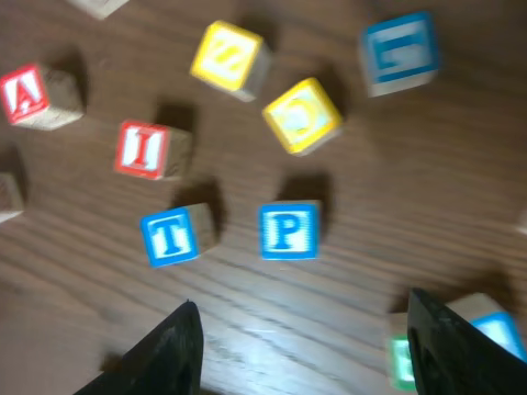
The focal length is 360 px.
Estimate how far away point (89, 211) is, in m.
0.245
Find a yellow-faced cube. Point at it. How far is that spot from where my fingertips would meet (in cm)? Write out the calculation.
Where the fingertips would meet: at (293, 326), depth ≈ 9.5 cm
Yellow-faced cube: at (303, 119), depth ≈ 18.8 cm
Forward = object depth − fingertip depth = 18.8 − 9.5 = 9.3 cm
Right of the fingertips ≈ 0.5 cm
Down from the fingertips ≈ -7.5 cm
Total distance = √(forward² + right² + down²) = √(9.3² + 0.5² + (-7.5)²) = 12.0 cm
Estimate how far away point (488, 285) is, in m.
0.206
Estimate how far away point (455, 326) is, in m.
0.072
